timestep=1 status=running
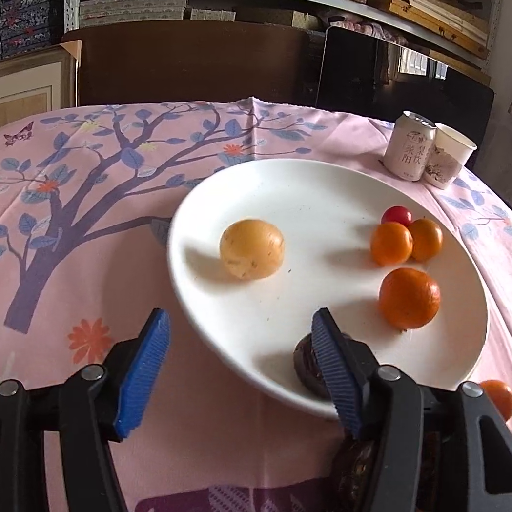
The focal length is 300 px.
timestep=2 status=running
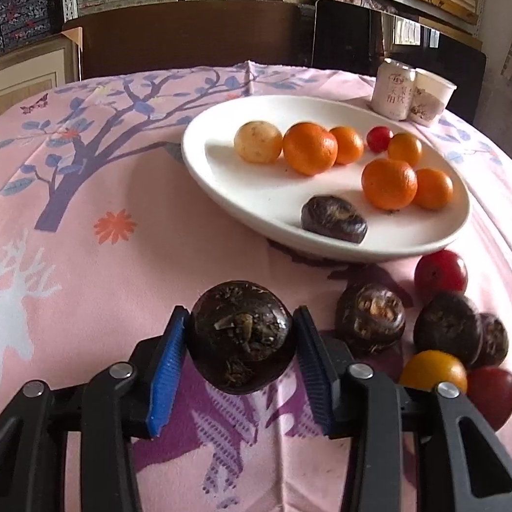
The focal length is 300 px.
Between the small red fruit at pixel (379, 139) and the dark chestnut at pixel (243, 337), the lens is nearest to the dark chestnut.
